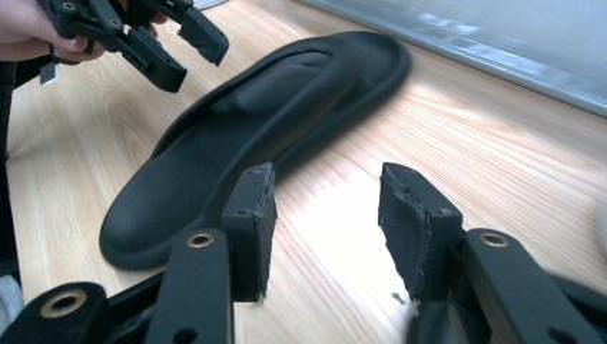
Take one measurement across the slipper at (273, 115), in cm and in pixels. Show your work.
Actual span: about 28.3 cm
Opposite edges: (101, 244), (381, 35)
Span in the image = sqrt((381 - 101)^2 + (244 - 35)^2) = 349 px
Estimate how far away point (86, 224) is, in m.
0.26
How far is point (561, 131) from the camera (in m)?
0.21
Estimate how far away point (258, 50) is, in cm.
34.6
